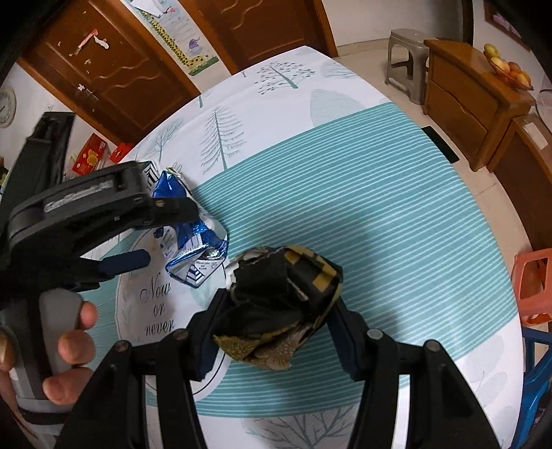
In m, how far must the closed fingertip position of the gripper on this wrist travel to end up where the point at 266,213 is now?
0.074

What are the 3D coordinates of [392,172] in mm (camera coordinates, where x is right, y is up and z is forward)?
(93, 53, 146)

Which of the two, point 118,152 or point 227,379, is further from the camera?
point 118,152

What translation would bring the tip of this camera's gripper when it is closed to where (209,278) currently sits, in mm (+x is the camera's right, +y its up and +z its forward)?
(-60, 1, 46)

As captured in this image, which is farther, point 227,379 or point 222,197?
point 222,197

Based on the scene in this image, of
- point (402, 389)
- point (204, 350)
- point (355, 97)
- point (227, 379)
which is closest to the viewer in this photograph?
point (204, 350)

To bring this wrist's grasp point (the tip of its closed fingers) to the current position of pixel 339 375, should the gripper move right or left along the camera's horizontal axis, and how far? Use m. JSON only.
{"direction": "right", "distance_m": 0.041}

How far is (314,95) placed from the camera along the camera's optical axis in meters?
0.207

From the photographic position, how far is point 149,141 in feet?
1.091

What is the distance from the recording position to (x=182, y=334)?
7.5 cm

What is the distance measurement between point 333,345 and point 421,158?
164mm

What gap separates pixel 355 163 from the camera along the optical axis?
16.0cm

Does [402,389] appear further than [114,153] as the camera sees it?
No

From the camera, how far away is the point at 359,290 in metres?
0.130

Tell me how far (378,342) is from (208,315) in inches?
2.95

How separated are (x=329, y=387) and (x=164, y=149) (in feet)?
1.219

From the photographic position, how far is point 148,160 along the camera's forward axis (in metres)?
0.300

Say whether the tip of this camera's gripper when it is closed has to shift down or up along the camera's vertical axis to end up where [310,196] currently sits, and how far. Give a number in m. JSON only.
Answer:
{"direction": "up", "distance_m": 0.069}

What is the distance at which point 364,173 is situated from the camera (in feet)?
0.509

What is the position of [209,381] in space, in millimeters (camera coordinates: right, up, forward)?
(-58, -123, 144)

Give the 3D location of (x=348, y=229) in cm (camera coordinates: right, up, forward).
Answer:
(5.2, 0.6, 14.6)

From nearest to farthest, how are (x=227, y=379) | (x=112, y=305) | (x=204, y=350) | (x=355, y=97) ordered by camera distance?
1. (x=204, y=350)
2. (x=227, y=379)
3. (x=355, y=97)
4. (x=112, y=305)

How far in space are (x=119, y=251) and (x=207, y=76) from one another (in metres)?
1.663

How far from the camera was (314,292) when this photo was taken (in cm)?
8.9

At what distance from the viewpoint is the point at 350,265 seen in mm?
138

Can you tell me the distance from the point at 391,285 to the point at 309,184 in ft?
0.330

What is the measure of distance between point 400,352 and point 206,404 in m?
0.169
